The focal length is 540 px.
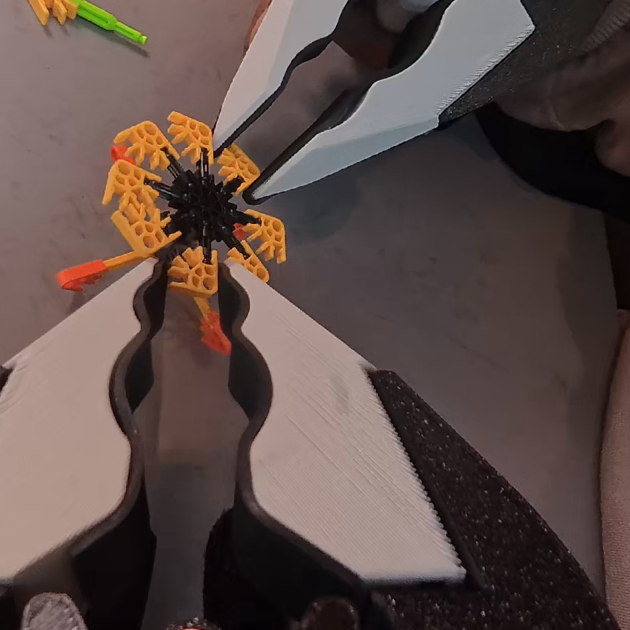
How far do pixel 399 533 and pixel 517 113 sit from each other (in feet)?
1.05

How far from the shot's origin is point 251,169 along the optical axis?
0.18 m

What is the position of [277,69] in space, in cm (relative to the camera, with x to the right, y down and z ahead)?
(-1.4, -7.5, 16.7)

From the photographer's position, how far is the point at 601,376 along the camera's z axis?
1.017 feet

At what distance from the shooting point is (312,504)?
7.4 centimetres

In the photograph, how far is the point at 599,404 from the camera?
0.980 feet

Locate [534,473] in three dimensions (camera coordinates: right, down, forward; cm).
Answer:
(8.6, 6.6, 25.0)

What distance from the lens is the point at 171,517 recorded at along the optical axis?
0.15 m

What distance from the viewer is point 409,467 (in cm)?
8.2

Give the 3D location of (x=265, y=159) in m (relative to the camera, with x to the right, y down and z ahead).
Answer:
(-0.024, -0.067, 0.233)

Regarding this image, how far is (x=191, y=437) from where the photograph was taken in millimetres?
163

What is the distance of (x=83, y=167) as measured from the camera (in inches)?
6.96

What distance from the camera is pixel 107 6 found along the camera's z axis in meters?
0.21
